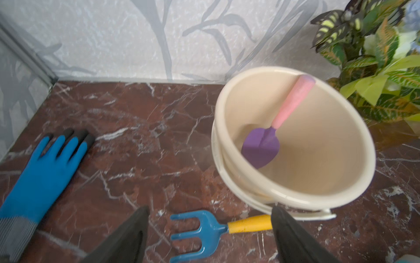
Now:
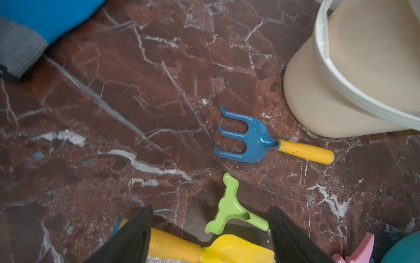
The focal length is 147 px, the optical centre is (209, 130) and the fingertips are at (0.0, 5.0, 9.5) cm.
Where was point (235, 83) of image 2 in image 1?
[184, 183]
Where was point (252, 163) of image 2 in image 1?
[210, 255]
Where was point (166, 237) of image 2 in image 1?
out of view
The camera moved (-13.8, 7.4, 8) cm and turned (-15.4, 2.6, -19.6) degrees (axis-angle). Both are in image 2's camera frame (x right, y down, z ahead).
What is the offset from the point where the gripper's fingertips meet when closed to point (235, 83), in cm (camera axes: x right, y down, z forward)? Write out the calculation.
Match in image 1: (184, 183)
Lens distortion: small
Corrected for the turn = (184, 183) rotated by (15.4, -2.6, 19.6) degrees = (169, 131)
Disparity in x = 169 - 235 = -66 px
Pixels from centre = 169 - 209 = -40 px
Depth = (focal length × move right - pixels from centre × move ahead) / disparity = (147 × (-13.8) - (-40) × 8) / (-66) = (-2028.6 - (-320)) / (-66) = -1708.6 / (-66) = 25.9 cm
Right of the camera ≈ 4.6 cm
Down from the camera ≈ -7.8 cm
From the fingertips = (right, down, depth) - fingertips = (4.6, -7.8, 25.9) - (0.0, 5.0, 9.5) = (4.6, -12.8, 16.4) cm
Between the fingers? no
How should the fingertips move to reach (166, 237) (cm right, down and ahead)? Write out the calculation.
Match in image 1: out of view, so can't triangulate
Depth by eye ≈ 16.9 cm
Right of the camera ≈ -4.9 cm
Down from the camera ≈ 11.4 cm
From the fingertips = (right, down, depth) - fingertips = (-4.9, 11.4, 16.9) - (0.0, 5.0, 9.5) = (-4.9, 6.4, 7.4) cm
Between the fingers? no
